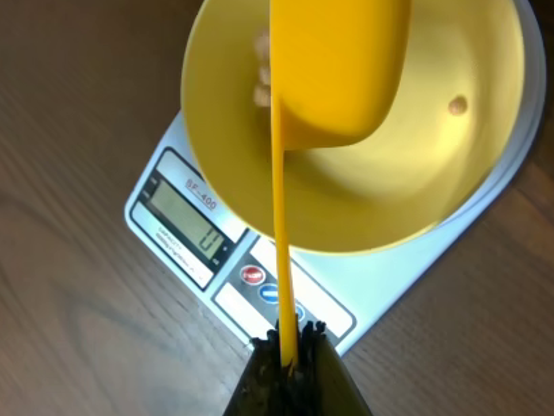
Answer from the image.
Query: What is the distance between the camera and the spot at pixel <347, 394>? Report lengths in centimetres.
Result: ~6.7 cm
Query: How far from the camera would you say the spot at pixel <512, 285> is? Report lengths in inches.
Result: ~8.3 in
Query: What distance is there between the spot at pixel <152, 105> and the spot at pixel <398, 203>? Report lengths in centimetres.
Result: ~17.1 cm
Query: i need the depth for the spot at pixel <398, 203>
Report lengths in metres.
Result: ~0.179 m
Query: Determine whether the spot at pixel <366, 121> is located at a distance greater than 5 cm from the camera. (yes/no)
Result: yes
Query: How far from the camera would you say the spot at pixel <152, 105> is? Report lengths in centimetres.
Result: ~27.4 cm
